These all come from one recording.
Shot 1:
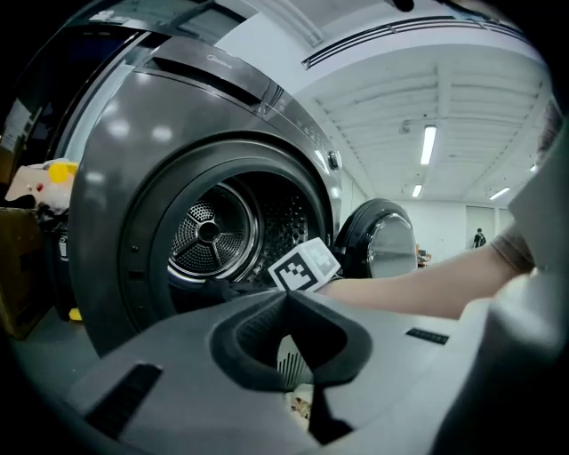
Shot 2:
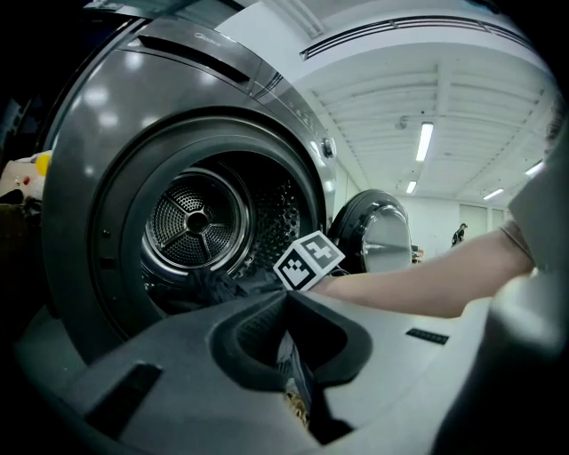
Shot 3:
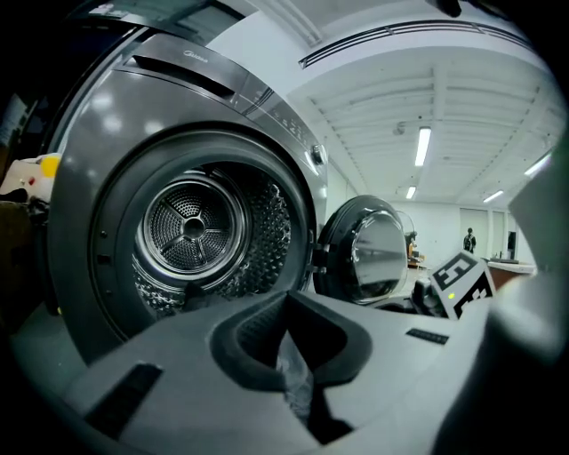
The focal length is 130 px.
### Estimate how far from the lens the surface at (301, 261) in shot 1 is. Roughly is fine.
183 mm

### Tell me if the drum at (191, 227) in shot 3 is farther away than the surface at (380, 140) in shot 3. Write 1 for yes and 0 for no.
0

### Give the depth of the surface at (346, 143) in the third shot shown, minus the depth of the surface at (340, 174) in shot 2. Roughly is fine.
-640 mm

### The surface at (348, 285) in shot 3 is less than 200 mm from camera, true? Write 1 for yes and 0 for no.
0

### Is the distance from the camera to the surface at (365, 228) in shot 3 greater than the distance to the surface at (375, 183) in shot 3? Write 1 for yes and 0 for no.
0

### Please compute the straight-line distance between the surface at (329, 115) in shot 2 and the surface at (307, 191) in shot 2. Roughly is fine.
2628 mm

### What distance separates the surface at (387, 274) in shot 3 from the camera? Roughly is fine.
393 mm

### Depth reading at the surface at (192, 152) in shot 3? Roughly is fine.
149 mm

